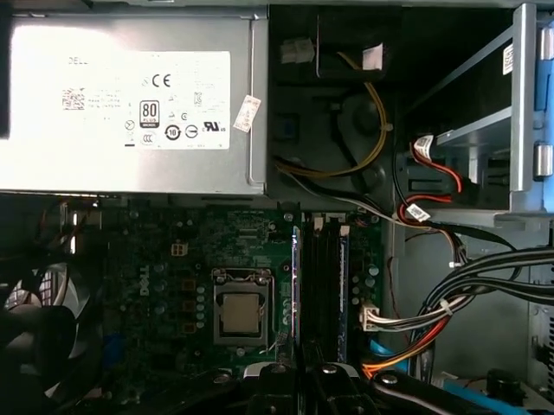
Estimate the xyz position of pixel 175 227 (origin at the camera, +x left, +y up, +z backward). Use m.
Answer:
(0.085, -0.013, -0.292)

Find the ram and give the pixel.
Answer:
(296,285)

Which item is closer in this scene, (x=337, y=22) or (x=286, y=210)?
(x=337, y=22)

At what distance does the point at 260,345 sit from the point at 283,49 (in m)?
0.23

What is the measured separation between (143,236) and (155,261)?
0.94 inches

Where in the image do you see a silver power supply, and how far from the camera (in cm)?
[130, 104], 14.9 cm

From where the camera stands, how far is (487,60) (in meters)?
0.17

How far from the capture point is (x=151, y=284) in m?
0.29

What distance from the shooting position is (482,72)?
0.18 m

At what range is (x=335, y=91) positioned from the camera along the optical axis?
11.71 inches

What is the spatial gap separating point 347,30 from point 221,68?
0.06 metres

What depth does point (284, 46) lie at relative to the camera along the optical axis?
210mm

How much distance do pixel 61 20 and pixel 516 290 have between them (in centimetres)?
27.8

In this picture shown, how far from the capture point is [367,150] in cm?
29.8

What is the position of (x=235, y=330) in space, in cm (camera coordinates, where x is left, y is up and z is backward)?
(3.4, -9.9, -28.7)

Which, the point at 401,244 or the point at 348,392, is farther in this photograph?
the point at 401,244

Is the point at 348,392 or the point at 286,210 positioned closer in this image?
the point at 348,392

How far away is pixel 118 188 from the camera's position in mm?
150

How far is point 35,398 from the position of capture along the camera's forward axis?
0.19m
